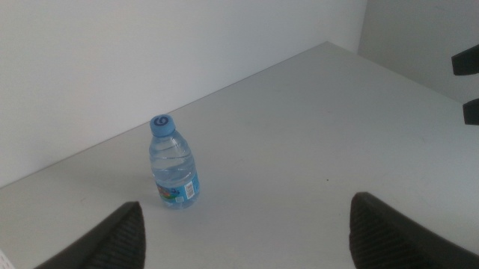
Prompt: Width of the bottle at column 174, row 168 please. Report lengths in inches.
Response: Approximately 2.5 in.

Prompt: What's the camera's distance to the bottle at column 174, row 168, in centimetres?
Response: The bottle at column 174, row 168 sits about 48.8 cm away.

